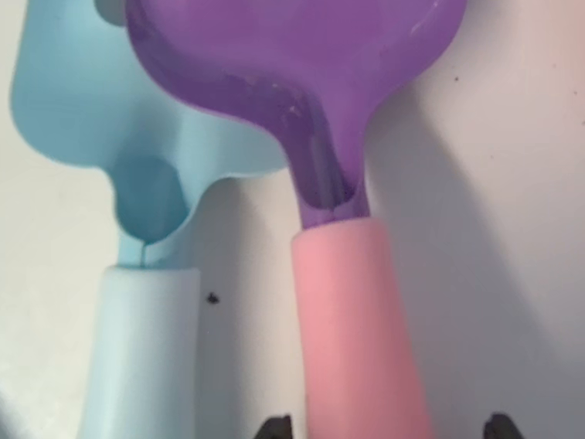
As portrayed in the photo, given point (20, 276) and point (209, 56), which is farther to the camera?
point (20, 276)

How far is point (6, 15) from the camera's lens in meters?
0.129

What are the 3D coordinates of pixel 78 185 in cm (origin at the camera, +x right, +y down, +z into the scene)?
(-4.6, -0.8, 12.4)

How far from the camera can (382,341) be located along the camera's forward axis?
8.9 cm

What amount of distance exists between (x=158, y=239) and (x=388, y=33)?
59mm

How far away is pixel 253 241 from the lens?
0.375ft

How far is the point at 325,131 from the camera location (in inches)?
3.84

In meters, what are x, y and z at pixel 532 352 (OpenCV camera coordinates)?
(0.052, 0.026, 0.107)

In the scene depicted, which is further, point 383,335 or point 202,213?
point 202,213

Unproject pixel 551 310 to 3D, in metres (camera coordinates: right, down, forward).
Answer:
(0.056, 0.018, 0.106)

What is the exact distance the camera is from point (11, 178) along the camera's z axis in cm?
12.6

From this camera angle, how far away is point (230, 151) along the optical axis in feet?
0.357

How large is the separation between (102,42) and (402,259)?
77 mm

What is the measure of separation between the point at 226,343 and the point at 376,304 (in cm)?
4.0

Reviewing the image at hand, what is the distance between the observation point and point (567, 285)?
4.17 inches

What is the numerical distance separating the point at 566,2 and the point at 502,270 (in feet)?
0.195

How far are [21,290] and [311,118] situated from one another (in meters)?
0.073

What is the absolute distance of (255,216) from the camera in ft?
0.374

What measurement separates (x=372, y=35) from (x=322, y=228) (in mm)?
37

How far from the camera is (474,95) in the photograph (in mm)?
111

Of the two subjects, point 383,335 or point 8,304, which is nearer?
point 383,335
